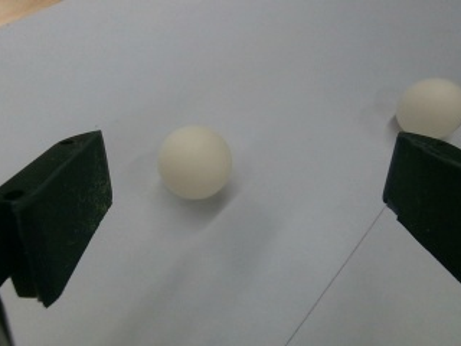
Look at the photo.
The real width of the smooth cream ball at (195, 160) is roughly 3.7cm.
